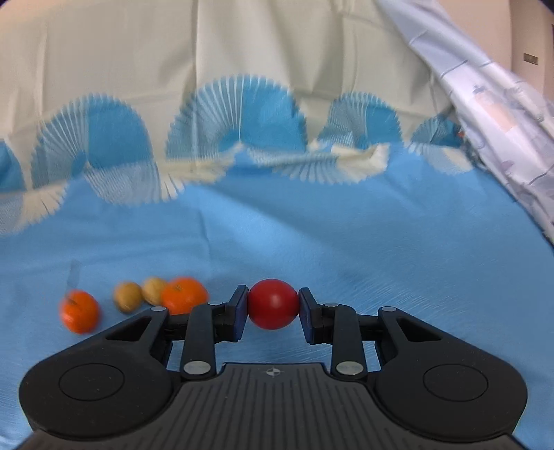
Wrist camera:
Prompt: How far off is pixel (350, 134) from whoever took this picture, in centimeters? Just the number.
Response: 47.5

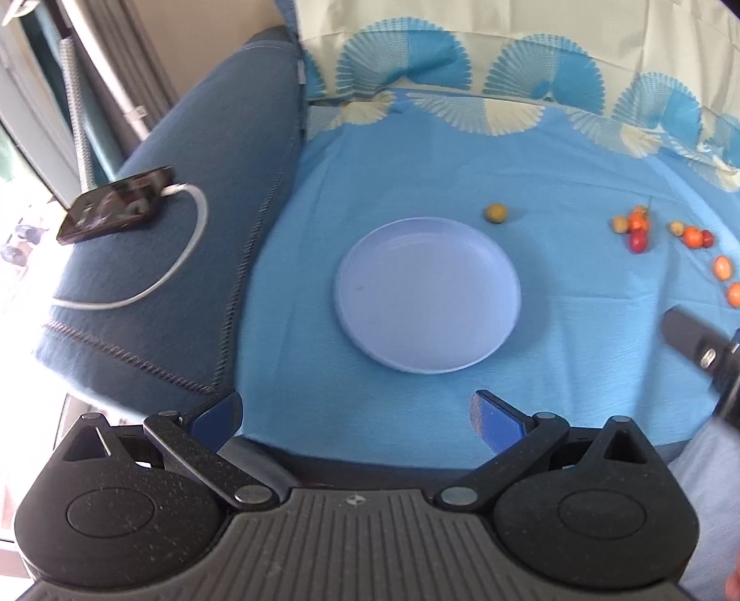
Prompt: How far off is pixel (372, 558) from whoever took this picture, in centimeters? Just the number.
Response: 4.4

